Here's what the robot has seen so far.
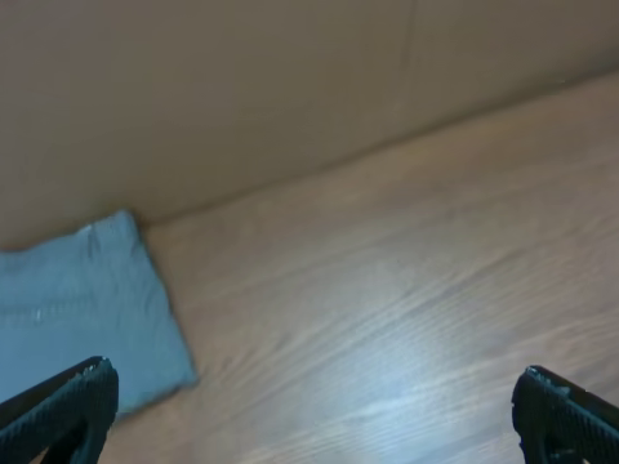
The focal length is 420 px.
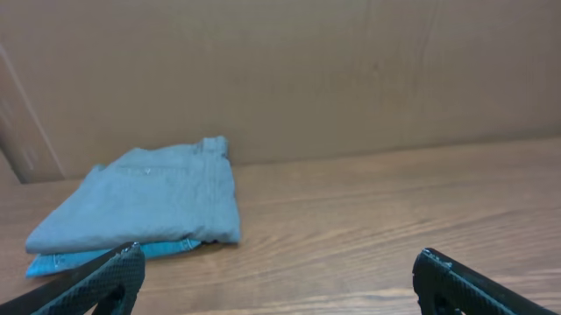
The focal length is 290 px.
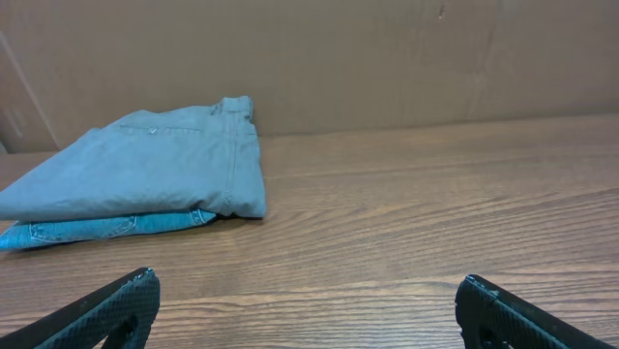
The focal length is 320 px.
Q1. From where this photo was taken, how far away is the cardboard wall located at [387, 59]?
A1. 55.4 cm

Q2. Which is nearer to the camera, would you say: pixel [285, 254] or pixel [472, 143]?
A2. Pixel [285, 254]

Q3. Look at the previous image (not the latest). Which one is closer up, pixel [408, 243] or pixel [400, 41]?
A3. Pixel [408, 243]

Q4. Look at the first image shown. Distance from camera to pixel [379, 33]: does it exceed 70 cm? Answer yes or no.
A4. No

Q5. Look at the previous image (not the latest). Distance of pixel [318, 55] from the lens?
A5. 57.1 cm

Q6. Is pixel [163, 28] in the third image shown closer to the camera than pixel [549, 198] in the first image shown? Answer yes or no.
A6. Yes

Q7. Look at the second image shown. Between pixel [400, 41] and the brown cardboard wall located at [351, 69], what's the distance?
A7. 11.0 cm

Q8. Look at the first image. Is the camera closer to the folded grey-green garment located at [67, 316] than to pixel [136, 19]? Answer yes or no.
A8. No

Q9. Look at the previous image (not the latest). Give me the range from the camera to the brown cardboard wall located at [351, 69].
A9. 59.3 cm

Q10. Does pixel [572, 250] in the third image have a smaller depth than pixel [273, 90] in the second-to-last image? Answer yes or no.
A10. Yes

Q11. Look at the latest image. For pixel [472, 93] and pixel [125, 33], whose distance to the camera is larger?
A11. Pixel [472, 93]

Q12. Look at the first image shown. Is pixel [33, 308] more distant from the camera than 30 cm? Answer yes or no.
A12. Yes

